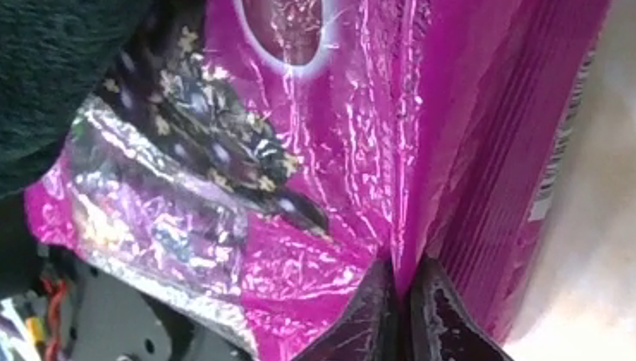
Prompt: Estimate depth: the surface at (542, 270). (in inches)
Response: About 6.7 inches.

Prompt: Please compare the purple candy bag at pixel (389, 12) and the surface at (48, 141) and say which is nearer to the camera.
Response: The purple candy bag at pixel (389, 12), by the look of it.

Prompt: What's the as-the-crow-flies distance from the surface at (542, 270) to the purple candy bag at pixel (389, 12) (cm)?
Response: Around 8.5 centimetres.

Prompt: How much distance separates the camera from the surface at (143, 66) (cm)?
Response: I'd estimate 15.7 centimetres.

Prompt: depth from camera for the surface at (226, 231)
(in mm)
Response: The camera is 165 millimetres from the surface at (226, 231).

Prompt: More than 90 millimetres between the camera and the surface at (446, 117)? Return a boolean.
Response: true

